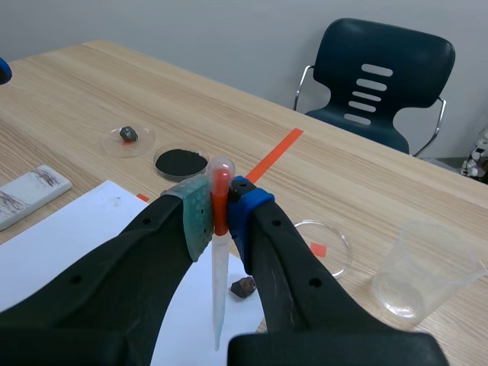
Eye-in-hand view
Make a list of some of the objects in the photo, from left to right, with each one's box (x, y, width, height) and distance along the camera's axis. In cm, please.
- white paper sheet: [0, 181, 264, 185]; 34.1 cm
- clear petri dish: [100, 124, 56, 34]; 51.5 cm
- dark rock: [120, 126, 18, 17]; 51.1 cm
- clear petri dish: [153, 143, 56, 39]; 48.9 cm
- dark rock: [230, 277, 26, 21]; 32.5 cm
- red tape strip: [246, 128, 57, 56]; 53.3 cm
- clear petri dish: [294, 220, 59, 58]; 40.3 cm
- dark green chair: [294, 19, 161, 137]; 108.0 cm
- clear plastic beaker: [373, 222, 114, 101]; 33.6 cm

